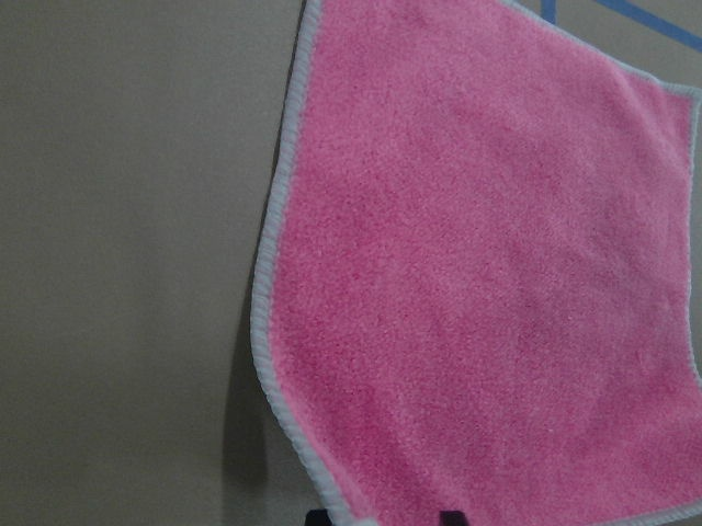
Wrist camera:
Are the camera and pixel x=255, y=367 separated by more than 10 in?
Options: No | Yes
No
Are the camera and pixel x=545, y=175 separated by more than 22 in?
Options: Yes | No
No
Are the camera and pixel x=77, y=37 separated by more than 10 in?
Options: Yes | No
No
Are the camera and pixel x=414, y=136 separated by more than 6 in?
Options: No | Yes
Yes
